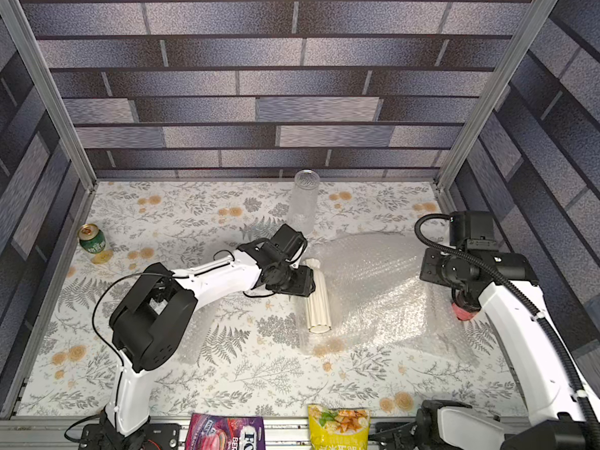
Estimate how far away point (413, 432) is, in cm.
75.0
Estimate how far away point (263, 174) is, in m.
1.27
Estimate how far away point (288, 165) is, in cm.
124.0
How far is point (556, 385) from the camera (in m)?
0.42
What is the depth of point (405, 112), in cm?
108.8
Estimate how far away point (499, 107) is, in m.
1.00
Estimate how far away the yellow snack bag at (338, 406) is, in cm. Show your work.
Opposite edges: (307, 404), (370, 409)
Real size ~ 12.9 cm
Size in the image = sqrt((370 - 307)**2 + (409 - 404)**2) = 63 px
Focal length ~ 370 px
Distance from the camera = focal length * real size / size in the image = 370 * 12.9 / 63 = 75.8 cm
